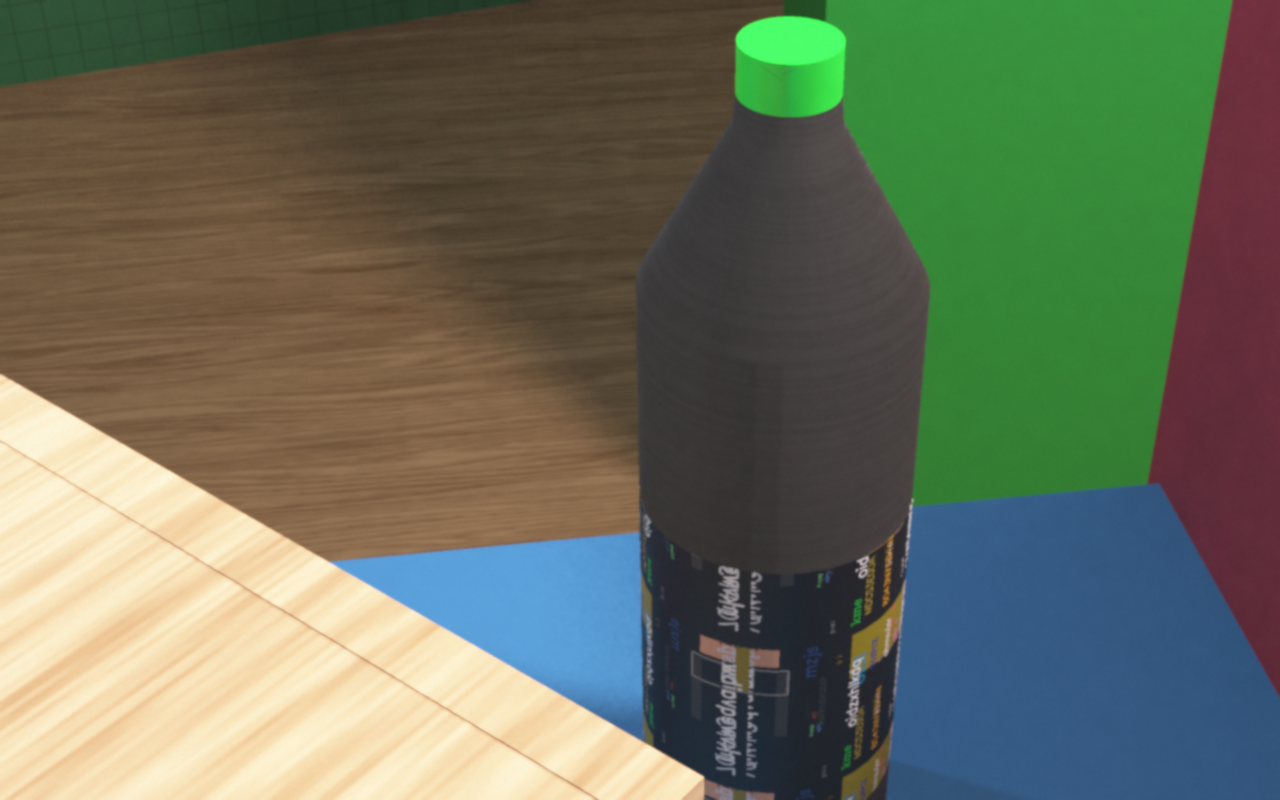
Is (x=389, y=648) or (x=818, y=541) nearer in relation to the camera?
(x=389, y=648)

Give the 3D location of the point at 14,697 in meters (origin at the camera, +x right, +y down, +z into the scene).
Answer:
(-0.130, 0.062, 0.408)

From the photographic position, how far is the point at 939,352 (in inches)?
70.83

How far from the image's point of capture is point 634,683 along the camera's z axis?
779 mm

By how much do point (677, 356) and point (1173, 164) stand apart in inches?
49.21

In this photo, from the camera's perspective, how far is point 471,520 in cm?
208.8

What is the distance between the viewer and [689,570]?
609 mm

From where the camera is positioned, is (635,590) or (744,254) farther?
(635,590)

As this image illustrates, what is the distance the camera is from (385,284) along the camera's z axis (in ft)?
8.108

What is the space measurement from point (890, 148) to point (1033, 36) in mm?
149

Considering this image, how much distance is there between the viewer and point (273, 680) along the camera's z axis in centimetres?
41.1

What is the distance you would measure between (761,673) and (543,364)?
1.714 m

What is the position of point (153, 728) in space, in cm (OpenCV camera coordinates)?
(-9.9, 6.7, 40.0)

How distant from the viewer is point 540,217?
2601mm

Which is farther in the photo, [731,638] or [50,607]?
[731,638]

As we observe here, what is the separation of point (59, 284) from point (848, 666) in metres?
2.034

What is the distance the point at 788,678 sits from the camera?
0.622m
